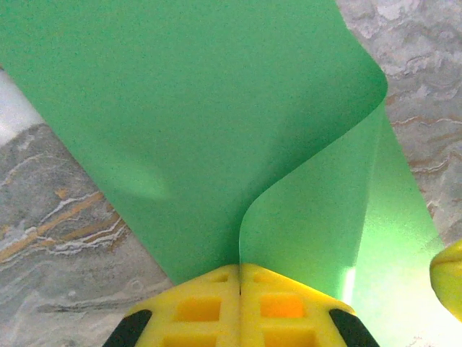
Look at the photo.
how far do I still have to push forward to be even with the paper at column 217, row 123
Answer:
about 0.7 in
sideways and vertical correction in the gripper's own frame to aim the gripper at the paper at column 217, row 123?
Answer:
left by 0.3 in and up by 1.9 in
